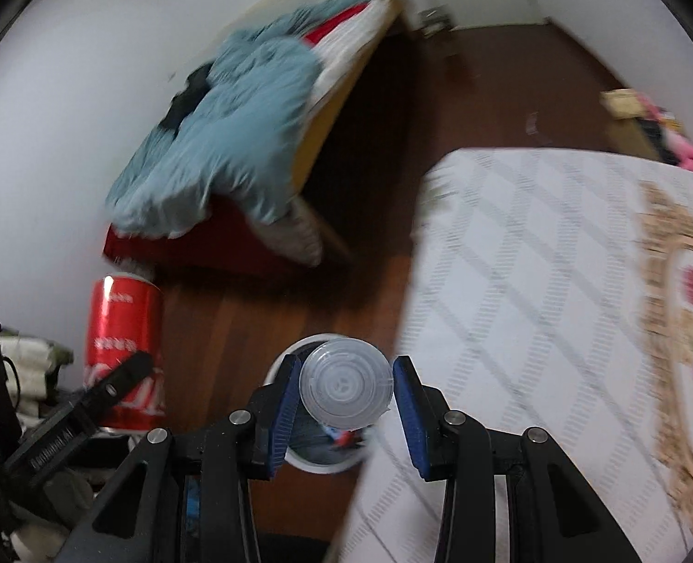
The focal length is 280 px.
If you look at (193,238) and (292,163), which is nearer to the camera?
(292,163)

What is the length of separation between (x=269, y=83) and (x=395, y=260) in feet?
2.113

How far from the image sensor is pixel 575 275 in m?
0.201

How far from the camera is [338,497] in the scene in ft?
1.957

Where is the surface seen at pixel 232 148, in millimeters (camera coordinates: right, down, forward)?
(-222, -262, 487)

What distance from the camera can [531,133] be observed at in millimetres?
769

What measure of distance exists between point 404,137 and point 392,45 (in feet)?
4.708

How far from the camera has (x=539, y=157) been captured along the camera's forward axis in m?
0.265

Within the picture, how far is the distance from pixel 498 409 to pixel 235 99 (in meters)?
1.017

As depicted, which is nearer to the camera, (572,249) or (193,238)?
(572,249)

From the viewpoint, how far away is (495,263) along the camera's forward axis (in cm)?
24.6

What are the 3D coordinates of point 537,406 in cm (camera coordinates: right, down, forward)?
(15.4, 10.0, 17.6)

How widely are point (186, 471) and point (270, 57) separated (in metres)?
1.228

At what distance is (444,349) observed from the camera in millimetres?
238

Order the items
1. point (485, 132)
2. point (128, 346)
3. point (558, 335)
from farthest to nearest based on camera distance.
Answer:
point (485, 132) → point (558, 335) → point (128, 346)

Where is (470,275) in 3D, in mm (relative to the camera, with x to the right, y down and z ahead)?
(118, -7, 255)

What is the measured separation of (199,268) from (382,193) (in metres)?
1.044

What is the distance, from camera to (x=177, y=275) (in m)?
1.503

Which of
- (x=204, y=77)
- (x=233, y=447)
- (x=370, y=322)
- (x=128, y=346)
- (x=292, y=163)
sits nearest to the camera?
(x=233, y=447)

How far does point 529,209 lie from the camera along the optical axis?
0.249 metres

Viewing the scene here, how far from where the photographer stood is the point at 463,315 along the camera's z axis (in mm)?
243

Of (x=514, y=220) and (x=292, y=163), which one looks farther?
(x=292, y=163)

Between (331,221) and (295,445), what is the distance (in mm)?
770
